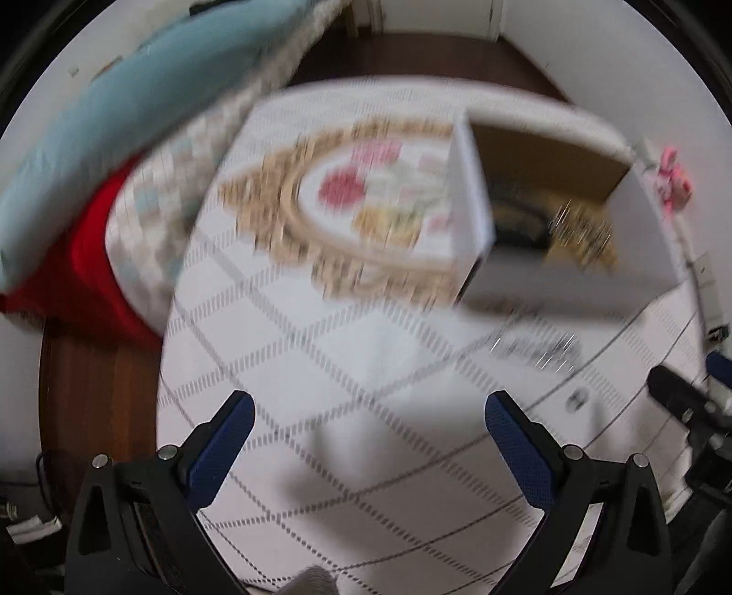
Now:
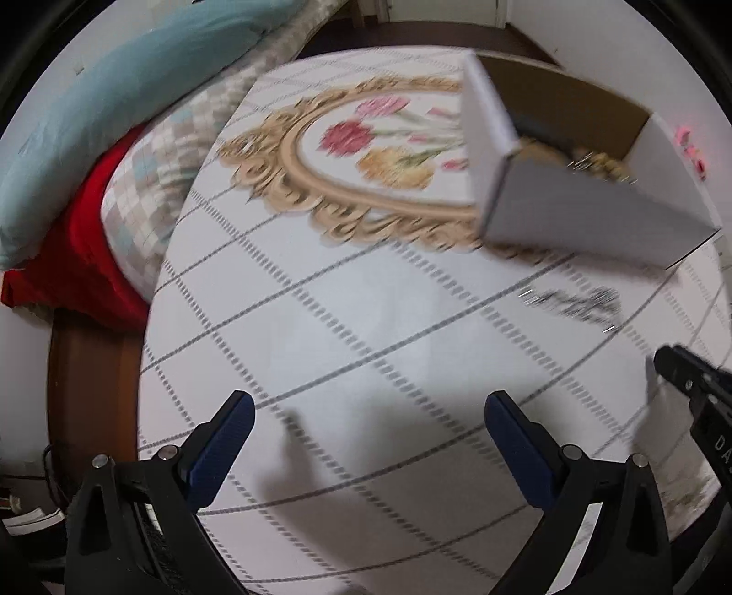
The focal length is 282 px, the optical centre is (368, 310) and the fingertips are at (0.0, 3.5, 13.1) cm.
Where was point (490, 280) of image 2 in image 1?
[466, 331]
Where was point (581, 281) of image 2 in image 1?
[547, 328]
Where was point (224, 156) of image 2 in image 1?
[226, 199]
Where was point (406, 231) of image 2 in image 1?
[395, 288]
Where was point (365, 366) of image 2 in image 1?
[357, 405]
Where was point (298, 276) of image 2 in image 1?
[301, 323]
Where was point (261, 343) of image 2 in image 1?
[268, 383]
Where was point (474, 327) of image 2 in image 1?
[450, 373]
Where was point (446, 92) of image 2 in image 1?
[437, 139]
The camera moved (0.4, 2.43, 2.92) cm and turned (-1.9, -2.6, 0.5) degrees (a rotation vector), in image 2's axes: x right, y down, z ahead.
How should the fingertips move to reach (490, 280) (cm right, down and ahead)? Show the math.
Match in image 1: (466, 331)
Lens distortion: too large to triangulate
Depth by eye ≈ 14.5 cm
Right of the camera ≈ 6.8 cm
Down from the camera ≈ -1.7 cm
Offset = (right, down, depth) - fingertips = (6.8, -1.7, 14.5) - (0.0, 3.5, 13.1) = (6.8, -5.2, 1.4) cm
Would the fingertips close on that exact spot? no
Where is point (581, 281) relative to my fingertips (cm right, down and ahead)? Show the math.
Match in image 1: (547, 328)
Lens distortion: too large to triangulate
Depth by eye ≈ 13.6 cm
Right of the camera ≈ 13.2 cm
Down from the camera ≈ -1.8 cm
Offset = (right, down, depth) - fingertips = (13.2, -1.8, 13.6) - (0.0, 3.5, 13.1) = (13.2, -5.3, 0.5) cm
Would the fingertips close on that exact spot? no
